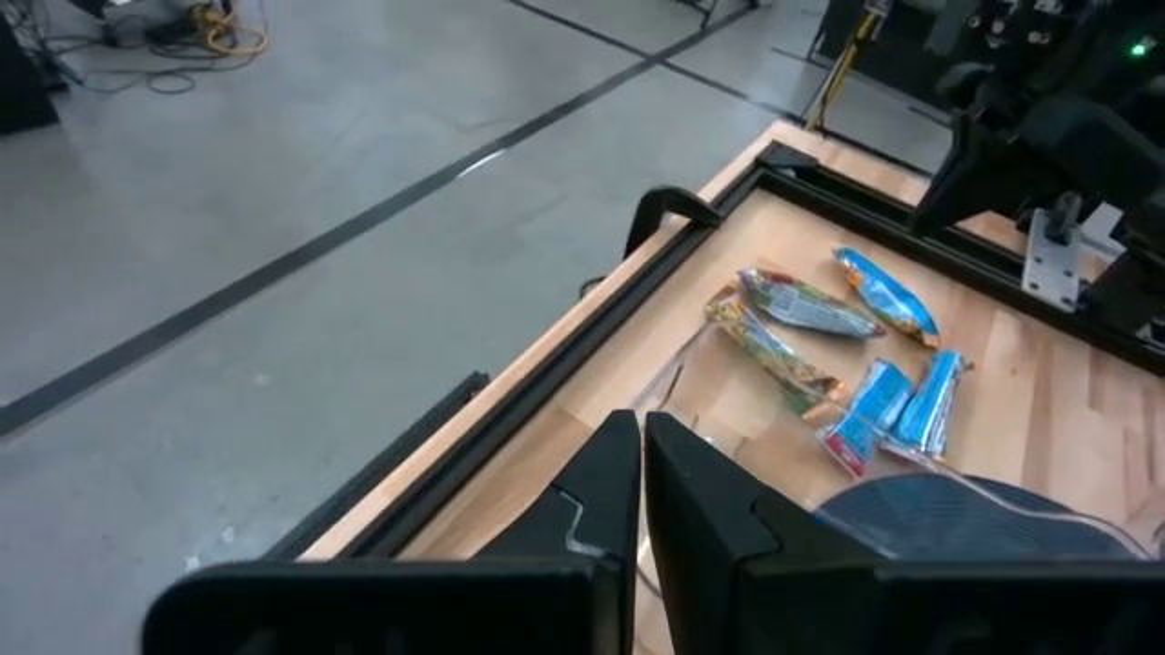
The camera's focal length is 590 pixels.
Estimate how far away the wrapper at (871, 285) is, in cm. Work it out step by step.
Actual size ≈ 12.0 cm
Opposite edges: (834, 255), (939, 339)
Size in the image = √((939 - 834)² + (339 - 255)²) = 134 px
Distance = focal length · actual size / size in the image = 590 · 12.0 / 134 = 52.8 cm
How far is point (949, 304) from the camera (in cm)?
57.1
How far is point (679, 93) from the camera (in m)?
2.75
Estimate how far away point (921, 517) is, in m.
0.40
